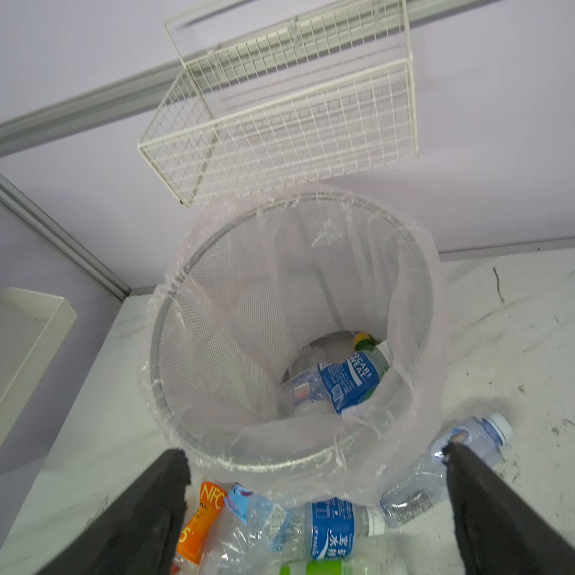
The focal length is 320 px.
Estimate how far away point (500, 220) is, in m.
0.557
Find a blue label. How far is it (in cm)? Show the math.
Position in the image: (334, 520)
Endpoints: (312, 528), (354, 529)
Apparent size = √((354 - 312)² + (529 - 528)²) = 42 px
True size ≈ 4.7 cm
Depth = focal length · true size / apparent size = 320 · 4.7 / 42 = 35.8 cm
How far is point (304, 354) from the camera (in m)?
0.543
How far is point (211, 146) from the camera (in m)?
0.428
